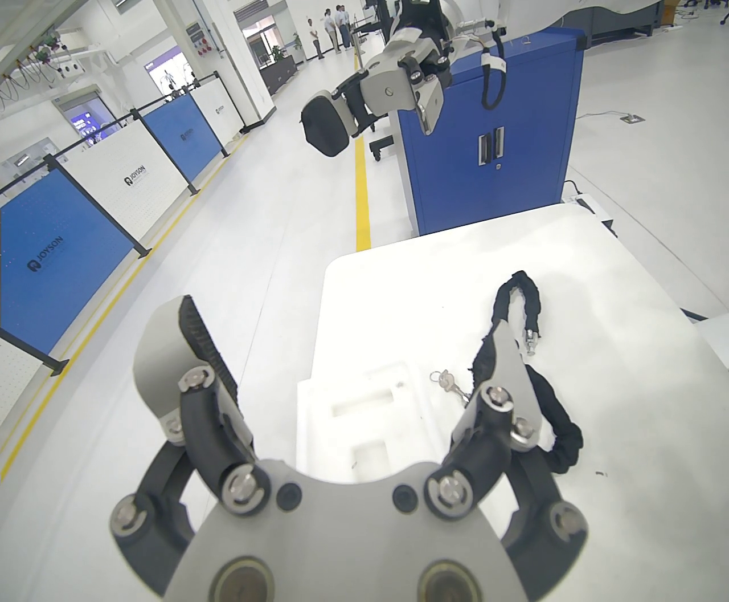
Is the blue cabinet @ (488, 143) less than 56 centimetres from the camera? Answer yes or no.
no

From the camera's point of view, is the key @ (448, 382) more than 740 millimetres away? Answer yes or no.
no

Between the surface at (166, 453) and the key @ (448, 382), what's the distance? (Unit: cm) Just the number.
41.1

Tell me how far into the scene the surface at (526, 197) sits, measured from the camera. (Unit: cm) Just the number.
115.8

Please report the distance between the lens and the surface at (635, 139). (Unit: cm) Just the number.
158.0

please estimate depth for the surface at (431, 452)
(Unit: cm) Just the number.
33.3

